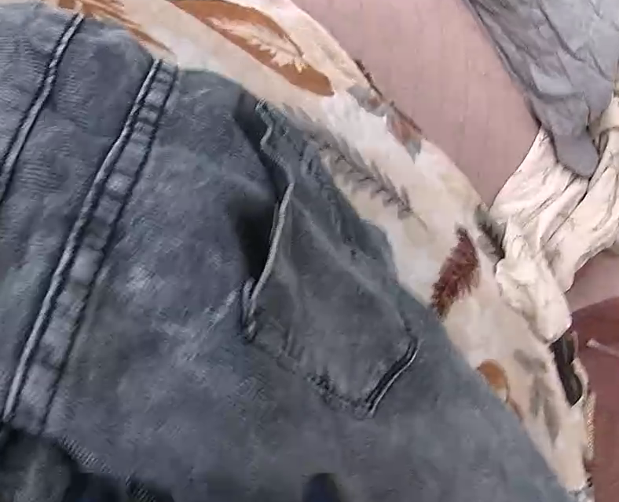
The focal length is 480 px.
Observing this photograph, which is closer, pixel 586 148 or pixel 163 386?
pixel 163 386

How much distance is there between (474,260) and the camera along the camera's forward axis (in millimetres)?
534

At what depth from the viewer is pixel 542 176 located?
2.103 feet

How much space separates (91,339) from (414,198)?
40.2cm

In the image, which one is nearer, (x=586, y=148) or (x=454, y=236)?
(x=454, y=236)

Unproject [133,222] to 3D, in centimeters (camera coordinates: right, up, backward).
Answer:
(-4.6, 0.9, -12.2)

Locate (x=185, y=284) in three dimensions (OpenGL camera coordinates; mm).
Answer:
(-33, -9, -125)

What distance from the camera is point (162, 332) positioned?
116mm

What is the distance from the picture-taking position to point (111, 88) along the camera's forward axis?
0.137 meters

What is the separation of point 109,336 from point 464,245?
1.565 feet

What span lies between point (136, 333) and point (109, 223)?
0.030 m

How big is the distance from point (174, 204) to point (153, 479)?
76 mm

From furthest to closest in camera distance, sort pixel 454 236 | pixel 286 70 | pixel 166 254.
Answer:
pixel 454 236
pixel 286 70
pixel 166 254

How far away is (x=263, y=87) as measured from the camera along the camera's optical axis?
34.5cm

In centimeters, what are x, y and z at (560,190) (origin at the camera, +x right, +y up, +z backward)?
(37.4, 10.6, -64.6)

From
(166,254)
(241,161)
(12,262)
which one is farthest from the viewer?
(241,161)

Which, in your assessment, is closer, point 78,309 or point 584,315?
point 78,309

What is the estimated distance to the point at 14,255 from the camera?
0.099m

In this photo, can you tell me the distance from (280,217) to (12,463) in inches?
4.31

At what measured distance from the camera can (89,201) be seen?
116 mm

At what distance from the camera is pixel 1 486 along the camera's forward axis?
0.086 meters

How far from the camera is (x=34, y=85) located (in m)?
0.120

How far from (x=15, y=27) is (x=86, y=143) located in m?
0.058
